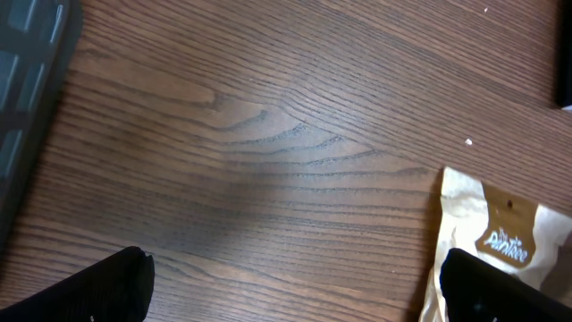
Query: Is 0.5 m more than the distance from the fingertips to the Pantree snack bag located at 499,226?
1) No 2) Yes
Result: 2) Yes
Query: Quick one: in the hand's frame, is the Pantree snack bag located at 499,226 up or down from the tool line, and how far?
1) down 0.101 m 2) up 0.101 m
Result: 1) down 0.101 m
